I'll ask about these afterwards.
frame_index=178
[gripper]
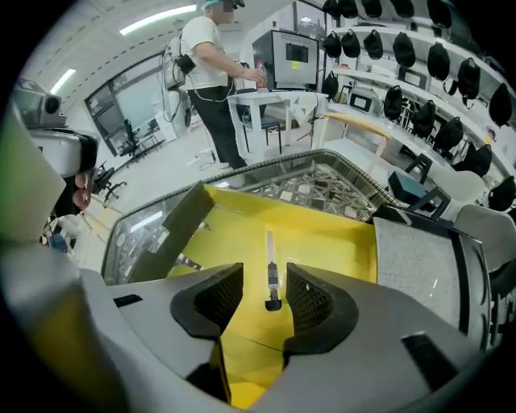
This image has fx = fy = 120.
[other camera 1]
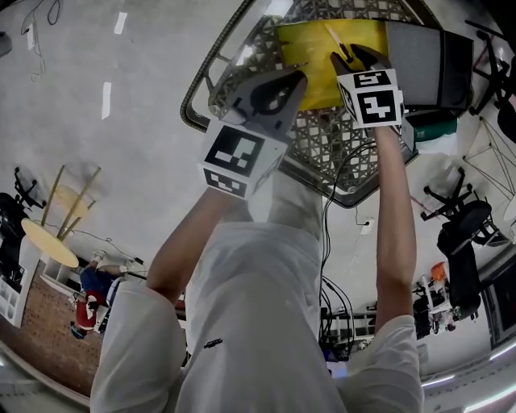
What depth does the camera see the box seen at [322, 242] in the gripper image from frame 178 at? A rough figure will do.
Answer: The box seen at [322, 242] in the gripper image from frame 178 sits about 14 centimeters away.
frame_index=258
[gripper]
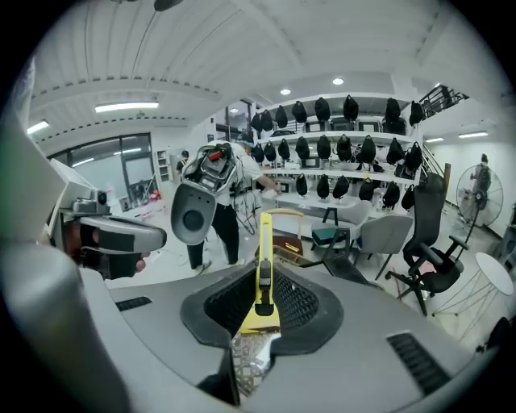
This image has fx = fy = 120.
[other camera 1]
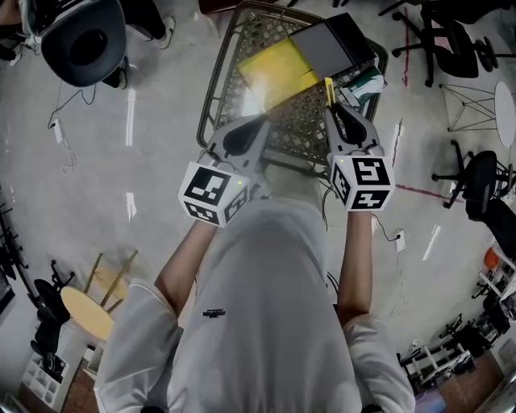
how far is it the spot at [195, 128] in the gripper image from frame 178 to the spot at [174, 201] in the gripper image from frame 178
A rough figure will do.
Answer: That's roughly 355 centimeters.
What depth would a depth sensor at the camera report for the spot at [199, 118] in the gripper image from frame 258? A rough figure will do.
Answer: Around 297 centimeters.
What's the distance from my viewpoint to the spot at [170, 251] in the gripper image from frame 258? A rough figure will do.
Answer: Roughly 152 centimeters from the viewpoint.
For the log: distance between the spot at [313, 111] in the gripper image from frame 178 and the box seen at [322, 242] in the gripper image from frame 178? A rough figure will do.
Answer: Estimated: 119 centimeters.
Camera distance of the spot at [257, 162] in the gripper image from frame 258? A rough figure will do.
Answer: Close to 163 centimeters.
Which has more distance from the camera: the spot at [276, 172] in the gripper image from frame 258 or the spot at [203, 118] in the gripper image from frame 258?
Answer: The spot at [203, 118] in the gripper image from frame 258 is further away.
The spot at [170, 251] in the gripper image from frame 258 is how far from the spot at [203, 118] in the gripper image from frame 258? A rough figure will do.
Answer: Straight line: 357 centimeters.
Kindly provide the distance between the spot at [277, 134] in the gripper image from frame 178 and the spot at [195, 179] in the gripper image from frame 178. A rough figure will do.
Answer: It comes to 150 centimeters.
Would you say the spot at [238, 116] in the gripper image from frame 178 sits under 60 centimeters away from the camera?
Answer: No.
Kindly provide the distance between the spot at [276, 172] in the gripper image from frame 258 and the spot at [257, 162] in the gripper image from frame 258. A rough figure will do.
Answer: About 30 centimeters.
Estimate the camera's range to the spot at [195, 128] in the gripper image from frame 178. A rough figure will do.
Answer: It's roughly 268 centimeters from the lens.
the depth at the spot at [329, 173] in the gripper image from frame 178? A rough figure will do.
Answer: The spot at [329, 173] in the gripper image from frame 178 sits about 24 centimeters away.
